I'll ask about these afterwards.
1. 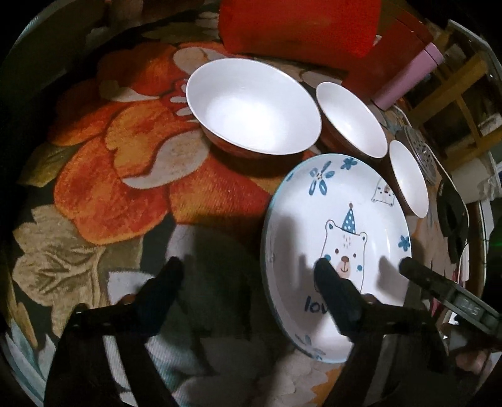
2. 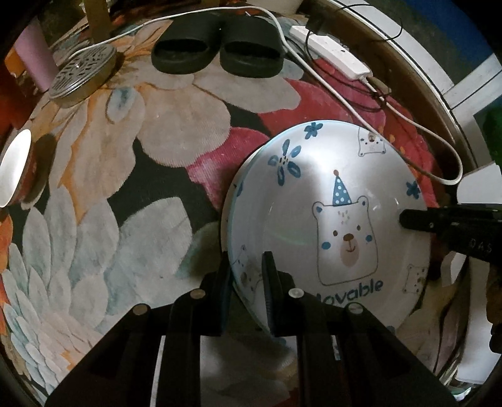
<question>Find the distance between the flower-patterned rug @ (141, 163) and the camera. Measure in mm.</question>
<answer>Roughly 173 millimetres.</answer>
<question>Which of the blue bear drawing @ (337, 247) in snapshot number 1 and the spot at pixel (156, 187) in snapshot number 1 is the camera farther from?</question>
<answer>The blue bear drawing @ (337, 247) in snapshot number 1.</answer>
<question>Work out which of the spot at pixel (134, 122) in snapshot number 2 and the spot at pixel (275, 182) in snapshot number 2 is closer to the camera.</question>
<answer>The spot at pixel (275, 182) in snapshot number 2.</answer>
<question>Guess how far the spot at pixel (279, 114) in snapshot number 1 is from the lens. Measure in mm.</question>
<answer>Roughly 168 millimetres.</answer>
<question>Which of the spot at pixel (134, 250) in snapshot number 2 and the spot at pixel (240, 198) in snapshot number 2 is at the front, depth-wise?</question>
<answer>The spot at pixel (240, 198) in snapshot number 2.</answer>
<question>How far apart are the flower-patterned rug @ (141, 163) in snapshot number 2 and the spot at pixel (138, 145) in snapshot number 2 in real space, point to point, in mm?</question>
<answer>Roughly 23 millimetres.</answer>
